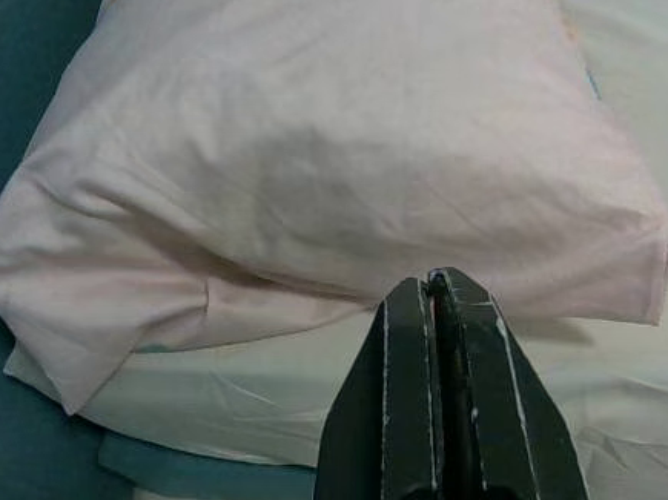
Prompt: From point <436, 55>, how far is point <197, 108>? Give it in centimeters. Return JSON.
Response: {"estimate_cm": 13.5}

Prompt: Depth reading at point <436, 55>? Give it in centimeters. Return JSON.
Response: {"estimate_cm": 33.9}

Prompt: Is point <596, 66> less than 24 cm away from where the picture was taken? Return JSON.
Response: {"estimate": false}

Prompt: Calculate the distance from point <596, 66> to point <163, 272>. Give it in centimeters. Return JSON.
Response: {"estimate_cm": 36.8}

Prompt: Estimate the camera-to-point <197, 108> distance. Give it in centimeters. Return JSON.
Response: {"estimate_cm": 33.3}

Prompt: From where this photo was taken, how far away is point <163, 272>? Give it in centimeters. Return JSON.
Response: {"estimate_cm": 39.7}

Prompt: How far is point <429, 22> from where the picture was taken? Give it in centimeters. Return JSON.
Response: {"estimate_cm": 35.8}

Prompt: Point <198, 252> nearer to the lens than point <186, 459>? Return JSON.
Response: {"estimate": true}

